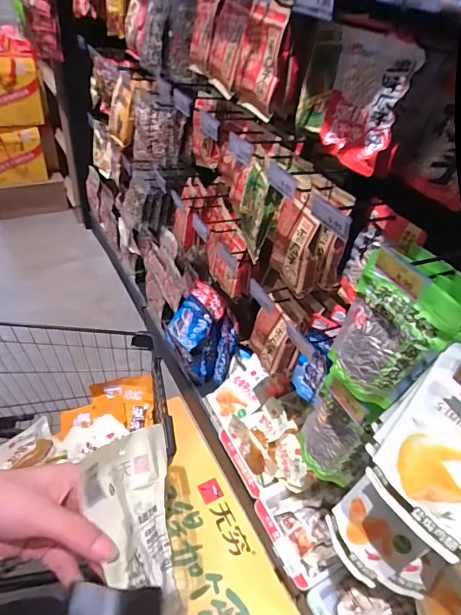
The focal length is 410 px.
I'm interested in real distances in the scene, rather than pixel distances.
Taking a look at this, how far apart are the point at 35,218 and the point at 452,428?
7.779 feet

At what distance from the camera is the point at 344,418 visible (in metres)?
0.878

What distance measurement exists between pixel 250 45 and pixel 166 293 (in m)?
0.978

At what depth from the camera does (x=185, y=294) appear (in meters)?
1.655

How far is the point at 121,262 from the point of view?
1.939m

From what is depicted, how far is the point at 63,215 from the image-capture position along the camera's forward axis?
7.838ft

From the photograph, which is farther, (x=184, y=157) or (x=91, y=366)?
(x=184, y=157)

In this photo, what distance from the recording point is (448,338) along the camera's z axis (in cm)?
64.4

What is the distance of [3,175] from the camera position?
2207 mm

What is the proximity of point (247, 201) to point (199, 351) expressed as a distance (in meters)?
0.736

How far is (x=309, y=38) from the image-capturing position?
0.900 metres

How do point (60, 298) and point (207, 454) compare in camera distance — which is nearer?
point (207, 454)

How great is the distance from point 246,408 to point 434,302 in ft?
2.774

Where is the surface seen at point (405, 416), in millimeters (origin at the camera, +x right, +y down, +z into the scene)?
(282, 176, 667)

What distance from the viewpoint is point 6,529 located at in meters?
0.288

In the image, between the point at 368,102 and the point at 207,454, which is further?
the point at 207,454

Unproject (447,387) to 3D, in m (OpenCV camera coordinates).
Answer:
(0.322, 0.119, 0.613)

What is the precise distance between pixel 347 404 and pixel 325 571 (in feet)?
1.784

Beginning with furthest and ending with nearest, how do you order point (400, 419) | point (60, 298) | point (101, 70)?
point (60, 298), point (101, 70), point (400, 419)

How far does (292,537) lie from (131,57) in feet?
5.716

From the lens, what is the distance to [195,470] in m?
1.420

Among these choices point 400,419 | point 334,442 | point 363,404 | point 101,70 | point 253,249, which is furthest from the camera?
point 101,70

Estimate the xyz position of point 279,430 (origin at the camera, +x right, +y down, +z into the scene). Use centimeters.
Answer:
(14.5, 36.7, 122.9)
